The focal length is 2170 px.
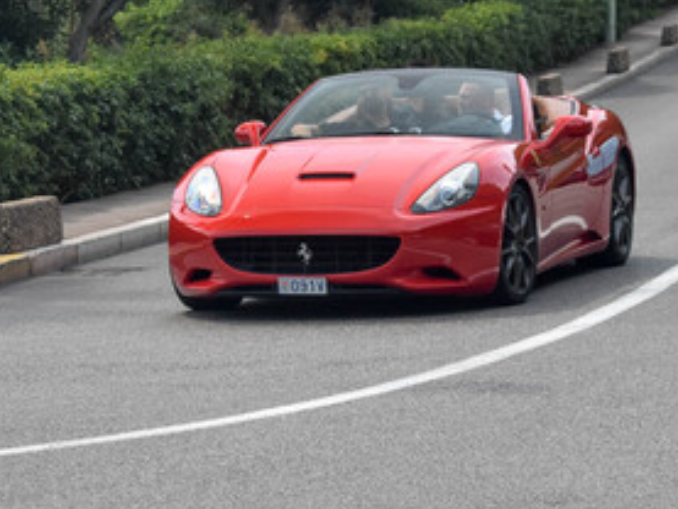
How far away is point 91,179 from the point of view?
19112 millimetres

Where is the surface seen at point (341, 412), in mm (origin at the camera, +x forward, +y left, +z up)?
(9014, -10, -654)

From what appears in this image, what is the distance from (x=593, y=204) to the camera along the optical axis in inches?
545

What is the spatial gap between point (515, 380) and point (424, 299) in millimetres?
3261

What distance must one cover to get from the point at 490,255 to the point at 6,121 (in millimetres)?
6561

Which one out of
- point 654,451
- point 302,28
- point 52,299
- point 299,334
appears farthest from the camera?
point 302,28

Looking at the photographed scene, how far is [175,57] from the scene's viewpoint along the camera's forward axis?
2083 centimetres

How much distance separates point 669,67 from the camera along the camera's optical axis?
37.9 meters

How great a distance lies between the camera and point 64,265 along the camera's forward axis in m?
15.7

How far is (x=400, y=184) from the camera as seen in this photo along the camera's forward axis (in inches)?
476

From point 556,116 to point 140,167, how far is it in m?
6.56

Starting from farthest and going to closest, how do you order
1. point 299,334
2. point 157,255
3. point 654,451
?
point 157,255 > point 299,334 > point 654,451

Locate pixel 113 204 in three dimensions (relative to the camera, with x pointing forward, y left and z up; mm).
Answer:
(18681, 1940, 433)

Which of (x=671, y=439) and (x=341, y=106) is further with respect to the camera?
(x=341, y=106)

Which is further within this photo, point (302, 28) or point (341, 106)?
point (302, 28)

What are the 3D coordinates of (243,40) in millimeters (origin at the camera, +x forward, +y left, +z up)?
(24249, 1071, 2402)

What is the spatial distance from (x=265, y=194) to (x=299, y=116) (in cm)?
149

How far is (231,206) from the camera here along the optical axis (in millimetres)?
12229

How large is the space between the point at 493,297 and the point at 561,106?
8.14 feet

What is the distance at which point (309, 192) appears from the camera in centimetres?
1214

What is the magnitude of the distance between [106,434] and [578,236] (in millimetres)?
5662

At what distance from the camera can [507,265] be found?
12.4 m

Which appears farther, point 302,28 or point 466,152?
point 302,28
